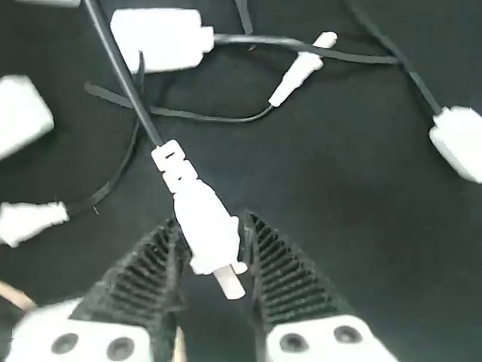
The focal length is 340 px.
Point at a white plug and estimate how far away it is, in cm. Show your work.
Pixel: (456, 133)
Endpoints: (455, 106), (455, 169)
Size in pixels = 169 - 106 = 63 px
Physical size ≈ 4.5 cm
Distance = focal length × physical size / size in pixels = 340 × 4.5 / 63 = 24.3 cm
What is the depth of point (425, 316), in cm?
29.5
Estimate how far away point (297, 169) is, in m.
0.246
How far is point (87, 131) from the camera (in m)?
0.221
